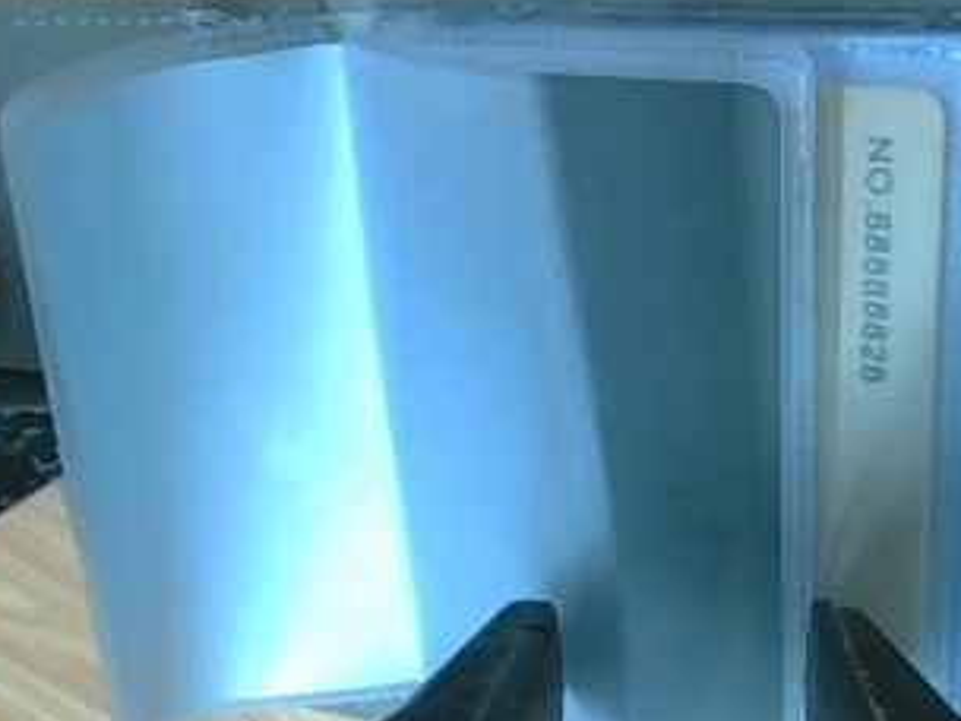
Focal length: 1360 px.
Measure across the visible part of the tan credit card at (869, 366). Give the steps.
Real span ≈ 1.2 cm
Edges: (824, 365), (937, 369)
Apparent span = √((937 − 824)² + (369 − 365)²) = 113 px
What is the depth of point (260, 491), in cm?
17.0
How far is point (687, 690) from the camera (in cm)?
16.2
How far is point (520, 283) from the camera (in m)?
0.15
